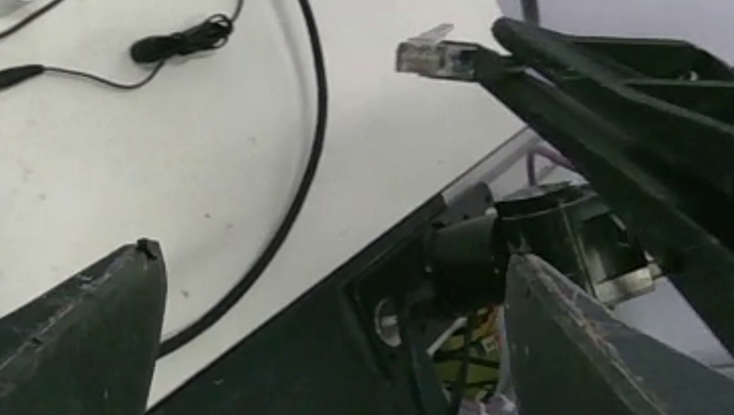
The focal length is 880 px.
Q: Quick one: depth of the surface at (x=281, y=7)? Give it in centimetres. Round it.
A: 55
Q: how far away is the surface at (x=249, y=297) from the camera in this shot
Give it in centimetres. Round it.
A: 48
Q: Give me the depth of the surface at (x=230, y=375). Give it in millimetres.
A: 460
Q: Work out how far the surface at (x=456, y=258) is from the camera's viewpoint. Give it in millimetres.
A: 575
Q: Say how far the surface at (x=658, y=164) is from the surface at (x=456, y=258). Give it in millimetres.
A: 339
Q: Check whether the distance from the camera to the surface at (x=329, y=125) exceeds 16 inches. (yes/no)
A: yes
